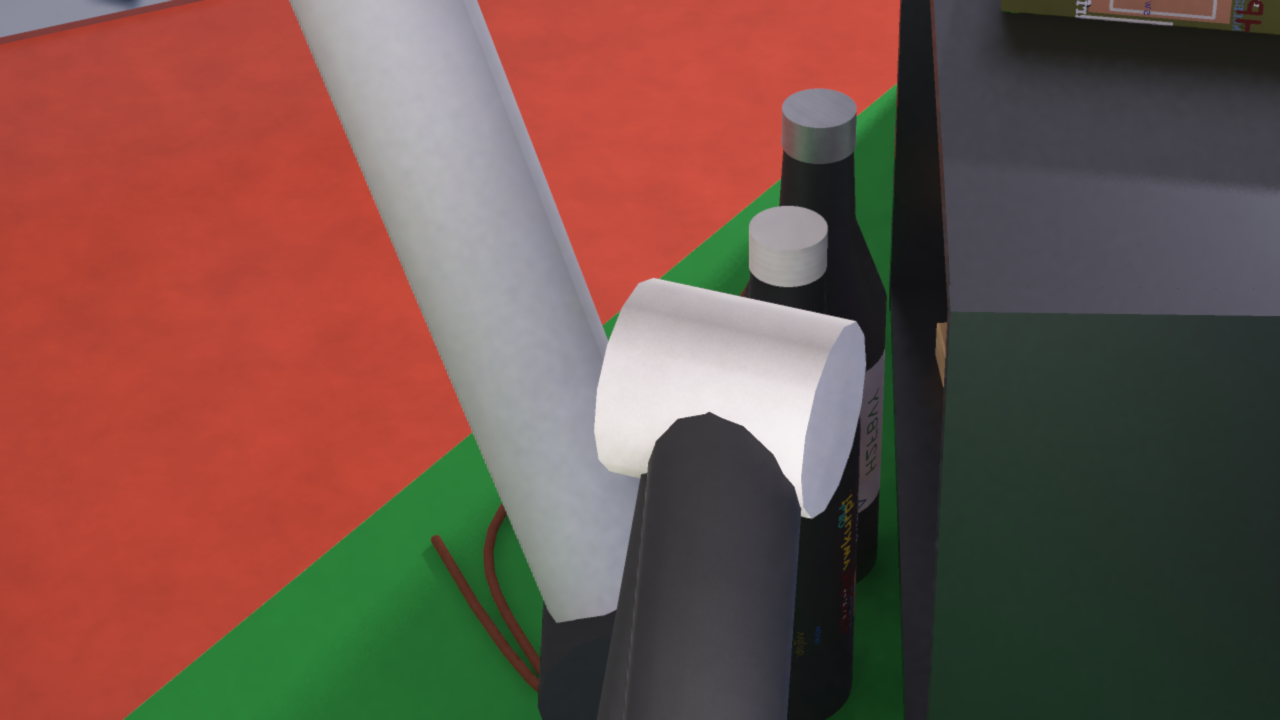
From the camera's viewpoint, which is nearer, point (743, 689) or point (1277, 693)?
point (743, 689)

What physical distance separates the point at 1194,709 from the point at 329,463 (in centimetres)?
169.3

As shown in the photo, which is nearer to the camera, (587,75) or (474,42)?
(474,42)

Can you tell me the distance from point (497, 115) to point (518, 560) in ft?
1.371

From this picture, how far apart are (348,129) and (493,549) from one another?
417 millimetres

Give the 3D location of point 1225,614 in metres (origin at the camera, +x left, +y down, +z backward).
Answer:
(-0.196, 0.085, -1.083)

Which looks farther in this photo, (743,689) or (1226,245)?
(1226,245)

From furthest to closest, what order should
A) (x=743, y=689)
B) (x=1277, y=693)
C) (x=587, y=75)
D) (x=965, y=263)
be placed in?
1. (x=587, y=75)
2. (x=1277, y=693)
3. (x=965, y=263)
4. (x=743, y=689)

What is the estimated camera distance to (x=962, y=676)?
1104 millimetres

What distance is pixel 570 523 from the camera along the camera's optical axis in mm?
1135

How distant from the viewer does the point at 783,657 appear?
88.6 cm

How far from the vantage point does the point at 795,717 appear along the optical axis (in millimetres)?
1342

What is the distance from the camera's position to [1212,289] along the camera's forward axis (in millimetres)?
1022

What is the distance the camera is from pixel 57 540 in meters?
2.662

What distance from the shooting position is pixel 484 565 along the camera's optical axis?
1429 millimetres

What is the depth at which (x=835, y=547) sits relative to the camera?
129.7 centimetres

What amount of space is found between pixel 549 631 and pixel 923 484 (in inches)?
12.57

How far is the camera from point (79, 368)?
2.854 m

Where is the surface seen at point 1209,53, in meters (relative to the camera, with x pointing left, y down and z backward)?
(-0.200, -0.108, -1.138)

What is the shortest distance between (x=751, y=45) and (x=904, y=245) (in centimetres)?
174.1

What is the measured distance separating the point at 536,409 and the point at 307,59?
2.211 metres

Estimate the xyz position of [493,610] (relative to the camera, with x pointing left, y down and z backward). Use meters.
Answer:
(0.064, 0.109, -1.409)

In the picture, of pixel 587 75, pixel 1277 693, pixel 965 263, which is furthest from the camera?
pixel 587 75
